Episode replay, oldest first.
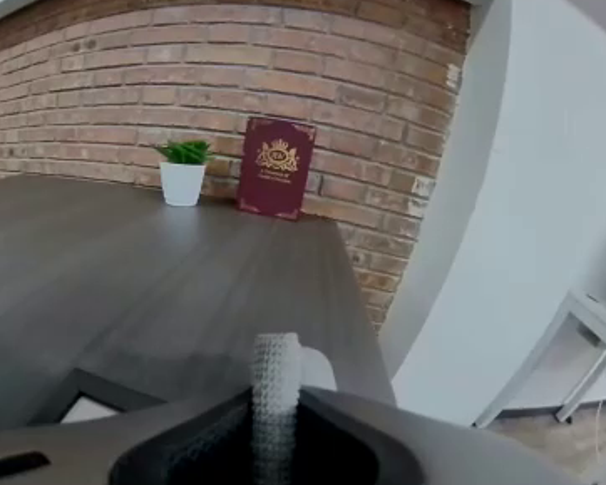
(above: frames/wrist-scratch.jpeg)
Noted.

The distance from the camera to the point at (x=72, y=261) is 24.0 centimetres.
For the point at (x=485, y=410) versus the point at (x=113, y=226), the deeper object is the point at (x=485, y=410).
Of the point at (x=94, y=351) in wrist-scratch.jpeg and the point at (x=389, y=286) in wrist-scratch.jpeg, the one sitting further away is the point at (x=389, y=286) in wrist-scratch.jpeg.
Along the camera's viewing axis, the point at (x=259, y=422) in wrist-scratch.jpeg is 7.8 centimetres out.
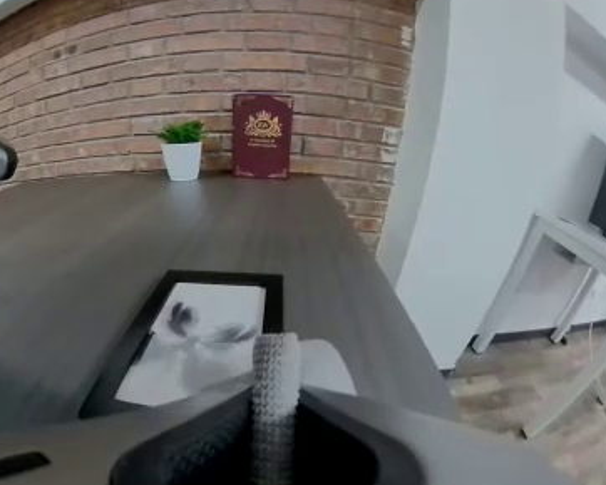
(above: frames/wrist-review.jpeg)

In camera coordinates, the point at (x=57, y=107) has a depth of 59.6 centimetres.
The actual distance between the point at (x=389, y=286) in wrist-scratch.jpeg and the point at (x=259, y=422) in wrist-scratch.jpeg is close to 73.0 centimetres.
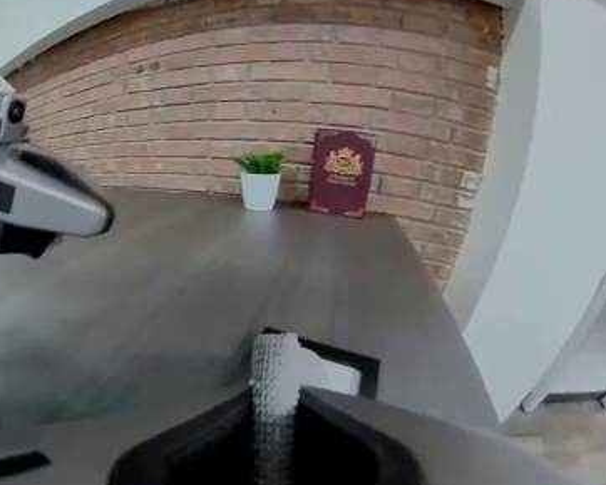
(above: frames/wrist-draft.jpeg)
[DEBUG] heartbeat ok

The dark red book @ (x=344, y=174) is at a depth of 65.8 centimetres.
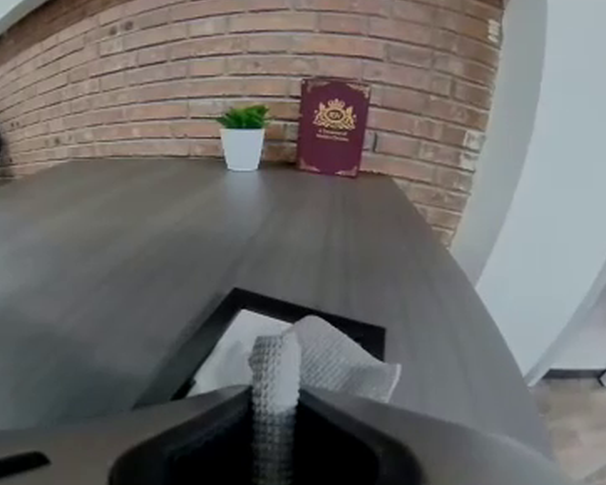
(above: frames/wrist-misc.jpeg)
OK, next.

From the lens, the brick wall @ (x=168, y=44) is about 59.3 centimetres away.
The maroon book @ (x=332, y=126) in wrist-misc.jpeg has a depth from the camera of 57.8 centimetres.
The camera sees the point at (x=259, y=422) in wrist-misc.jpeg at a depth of 7.8 centimetres.
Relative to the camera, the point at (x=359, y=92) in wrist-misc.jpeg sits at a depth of 53.5 centimetres.
